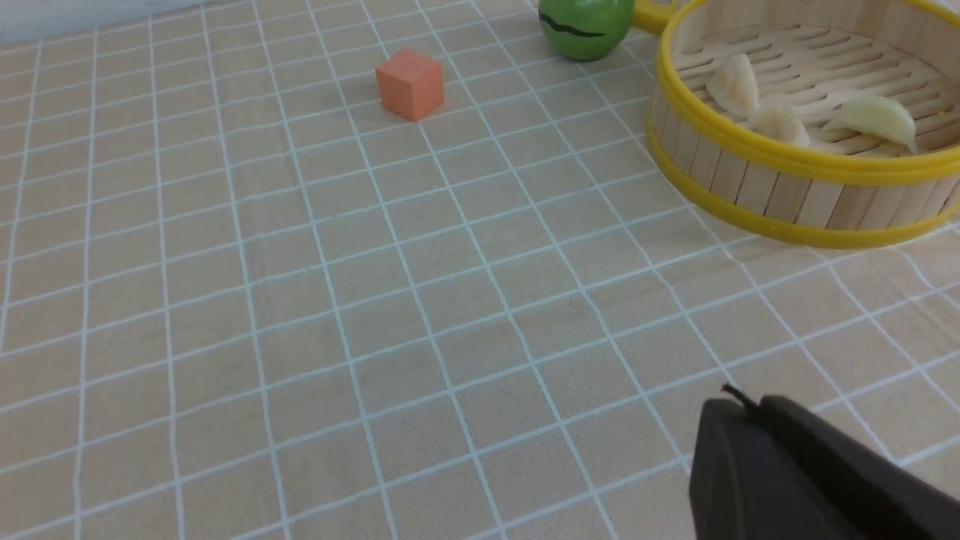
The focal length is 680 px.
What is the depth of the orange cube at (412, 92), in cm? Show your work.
Actual size ≈ 5.5 cm
Edges: (403, 49), (418, 120)
Size in the image = √((418 - 403)² + (120 - 49)²) = 73 px
Depth = focal length × actual size / size in the image = 680 × 5.5 / 73 = 51.2 cm
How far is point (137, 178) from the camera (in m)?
0.48
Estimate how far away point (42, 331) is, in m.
0.40
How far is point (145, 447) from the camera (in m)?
0.34
